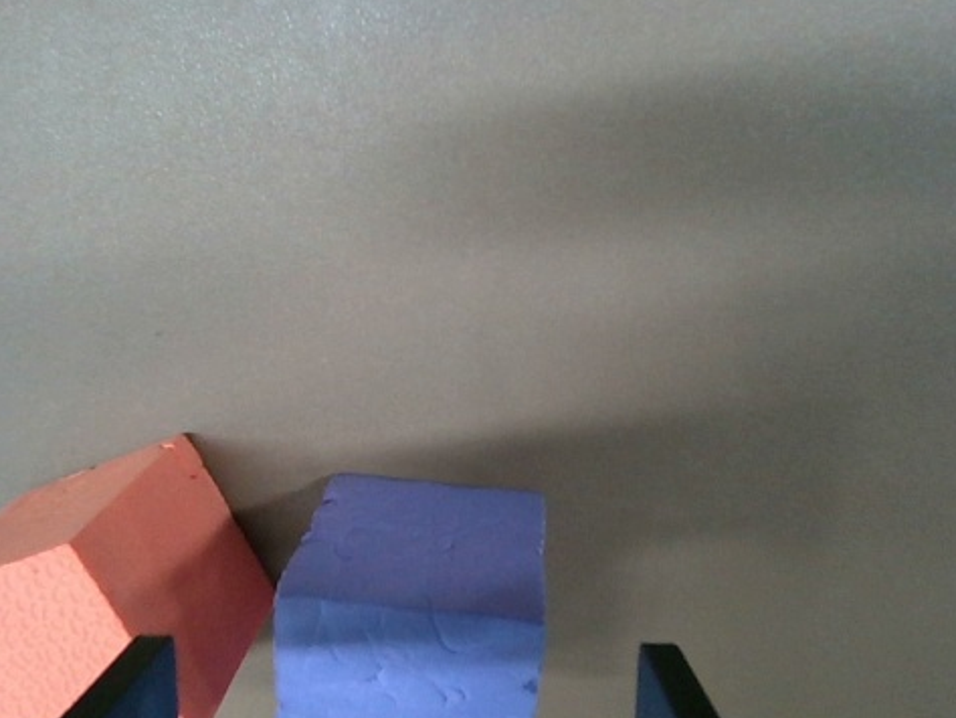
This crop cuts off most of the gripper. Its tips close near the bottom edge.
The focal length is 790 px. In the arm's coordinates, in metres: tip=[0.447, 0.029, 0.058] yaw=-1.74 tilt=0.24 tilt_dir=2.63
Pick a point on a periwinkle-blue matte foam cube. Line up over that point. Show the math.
Periwinkle-blue matte foam cube: at (413, 585)
Going straight down, the gripper lands at: (414, 653)
Error right in the picture ≈ -0.001 m
Error up in the picture ≈ 0.012 m
Picture right, in the arm's axes = (cos(yaw), sin(yaw)) = (cos(-1.74), sin(-1.74)) = (-0.168, -0.986)
Picture up, in the arm's axes = (-sin(yaw), cos(yaw)) = (0.986, -0.168)
Move = error right × picture right + error up × picture up = -0.001 × (-0.168, -0.986) + 0.012 × (0.986, -0.168) = (0.012, -0.001) m
Goal = tip + move = (0.447, 0.029) + (0.012, -0.001) = (0.459, 0.028) m
Distance to move = √(0.012² + (-0.001)²) = 0.012 m
Already lined up (within 0.02 m)? 0.012 < 0.02, so yes
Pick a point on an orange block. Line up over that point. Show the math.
Orange block: at (130, 549)
Going straight down, the gripper lands at: (414, 653)
Error right in the picture ≈ -0.068 m
Error up in the picture ≈ 0.018 m
Picture right, in the arm's axes = (cos(yaw), sin(yaw)) = (cos(-1.74), sin(-1.74)) = (-0.168, -0.986)
Picture up, in the arm's axes = (-sin(yaw), cos(yaw)) = (0.986, -0.168)
Move = error right × picture right + error up × picture up = -0.068 × (-0.168, -0.986) + 0.018 × (0.986, -0.168) = (0.029, 0.064) m
Goal = tip + move = (0.447, 0.029) + (0.029, 0.064) = (0.476, 0.093) m
Distance to move = √(0.029² + 0.064²) = 0.070 m
Already lined up (within 0.02 m)? 0.070 ≥ 0.02, so no
